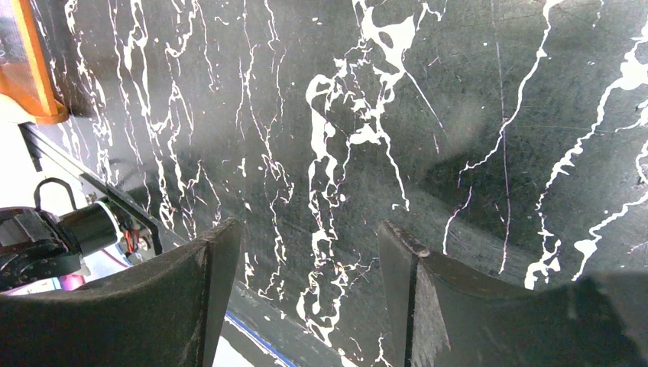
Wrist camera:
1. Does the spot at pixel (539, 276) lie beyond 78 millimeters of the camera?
yes
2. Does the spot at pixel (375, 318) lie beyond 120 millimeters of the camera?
yes
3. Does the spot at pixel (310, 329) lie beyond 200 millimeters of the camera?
yes
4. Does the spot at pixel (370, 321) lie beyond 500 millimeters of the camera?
no
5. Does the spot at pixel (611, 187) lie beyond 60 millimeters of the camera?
yes
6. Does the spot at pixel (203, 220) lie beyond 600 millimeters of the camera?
no
